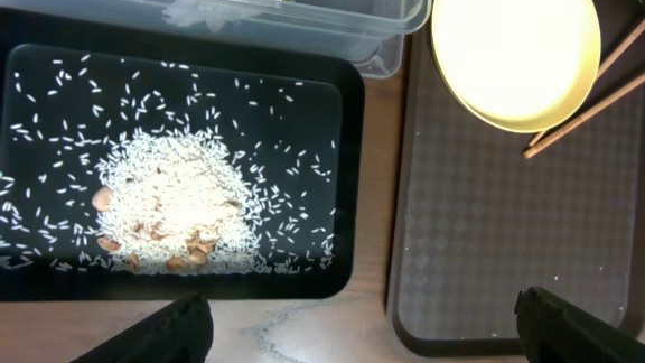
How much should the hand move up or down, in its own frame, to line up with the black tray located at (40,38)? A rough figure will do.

50 millimetres up

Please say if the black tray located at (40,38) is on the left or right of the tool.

Left

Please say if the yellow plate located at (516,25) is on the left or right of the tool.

Right

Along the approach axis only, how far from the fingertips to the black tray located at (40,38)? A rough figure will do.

208 millimetres

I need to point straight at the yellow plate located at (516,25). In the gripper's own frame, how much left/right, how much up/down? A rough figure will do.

156 millimetres to the right / 53 millimetres up

